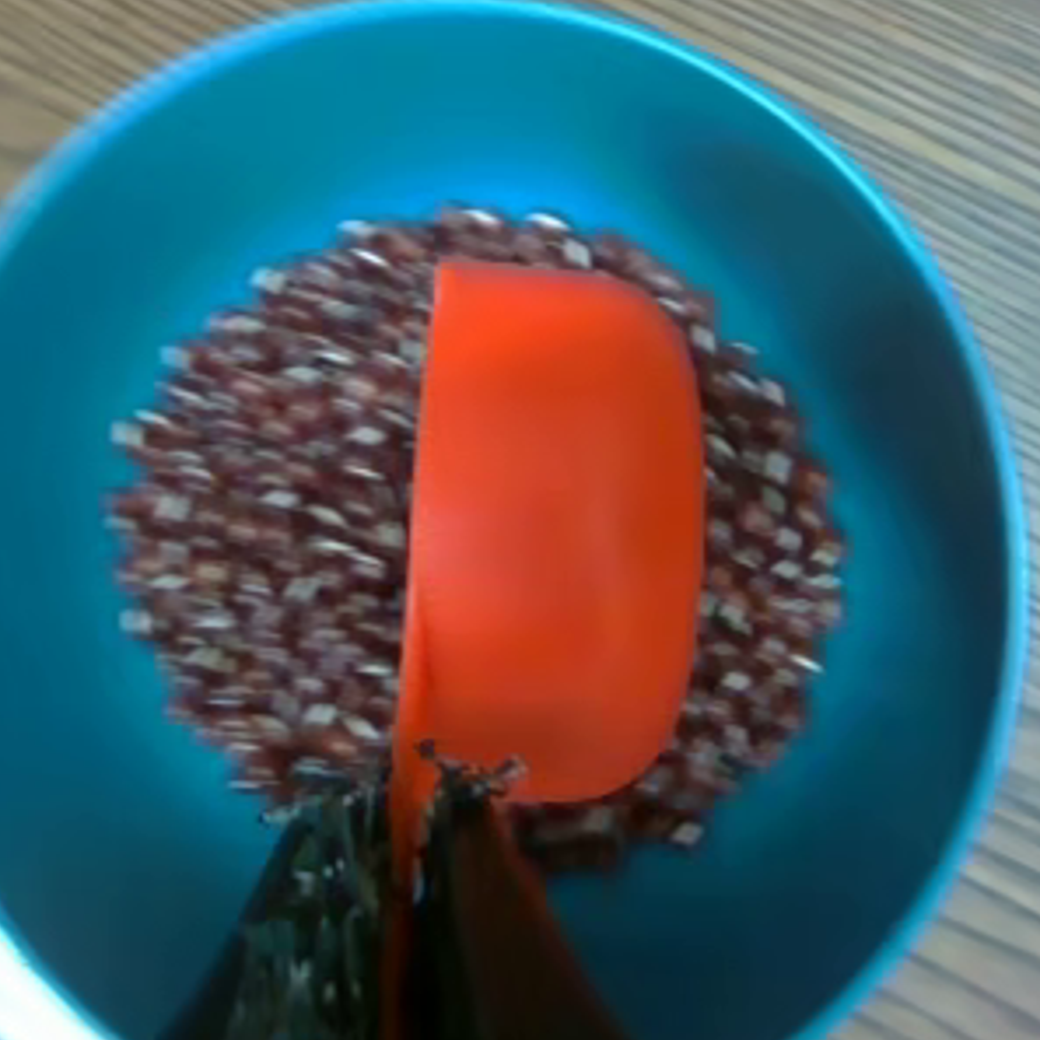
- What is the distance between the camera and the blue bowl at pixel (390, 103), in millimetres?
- 189 mm
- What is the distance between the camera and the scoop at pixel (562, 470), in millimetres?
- 106 mm
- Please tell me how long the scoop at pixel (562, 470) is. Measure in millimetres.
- 52 mm
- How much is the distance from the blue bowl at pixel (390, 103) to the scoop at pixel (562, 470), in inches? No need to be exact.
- 4 in
